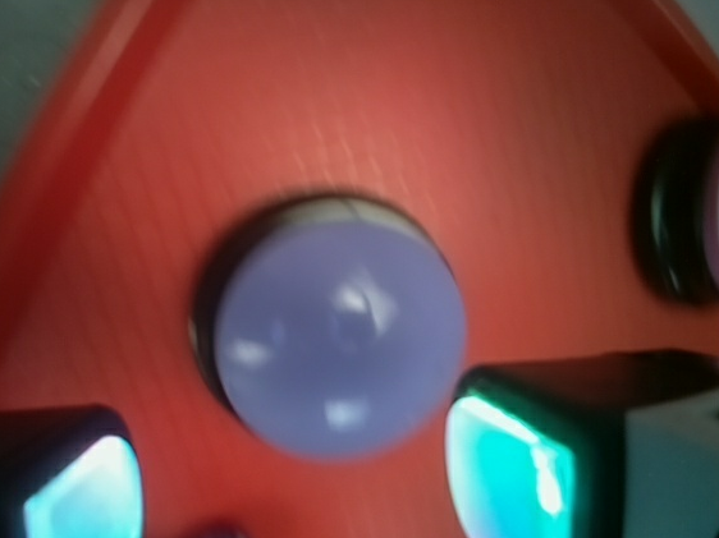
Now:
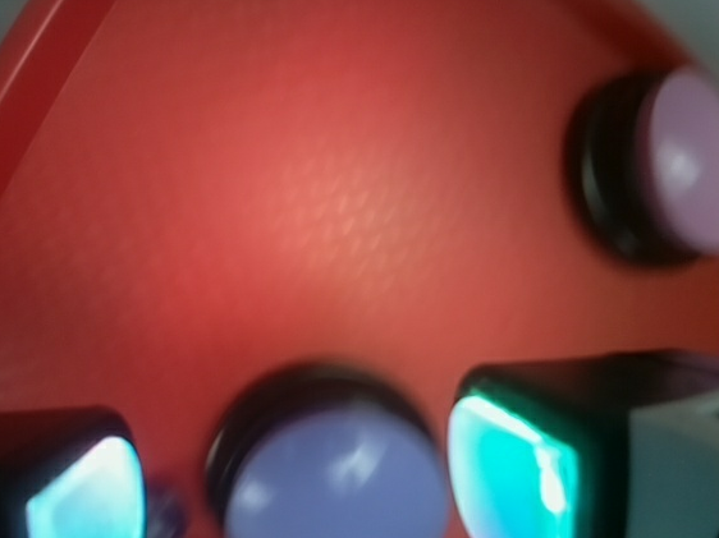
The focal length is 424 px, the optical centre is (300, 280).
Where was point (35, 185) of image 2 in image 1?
[121, 212]
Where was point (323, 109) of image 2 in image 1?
[429, 139]
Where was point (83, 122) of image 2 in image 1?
[175, 142]
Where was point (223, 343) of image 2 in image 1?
hidden
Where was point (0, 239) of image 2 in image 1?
[82, 269]
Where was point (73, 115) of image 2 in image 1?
[163, 134]
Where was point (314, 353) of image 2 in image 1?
hidden
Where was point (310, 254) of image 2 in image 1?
hidden
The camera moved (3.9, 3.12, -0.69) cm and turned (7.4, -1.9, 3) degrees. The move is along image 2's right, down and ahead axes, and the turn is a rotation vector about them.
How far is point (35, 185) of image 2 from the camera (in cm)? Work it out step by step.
Match in image 1: (121, 212)
Lens distortion: too large to triangulate
Depth by eye ≈ 14.1 cm
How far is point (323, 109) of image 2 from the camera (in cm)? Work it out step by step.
Match in image 1: (429, 139)
Lens distortion: small
With the camera's turn undone = (429, 139) rotated by (-7.4, 1.9, -3) degrees = (434, 190)
Shift in x = 434 - 323 = 111 px
Pixels from centre = 434 - 300 = 134 px
Depth = (focal length × move right - pixels from centre × move ahead) / shift = (424 × 3.9 - 134 × (-0.69)) / 111 = (1653.6 - (-92.46)) / 111 = 1746.06 / 111 = 15.7 cm
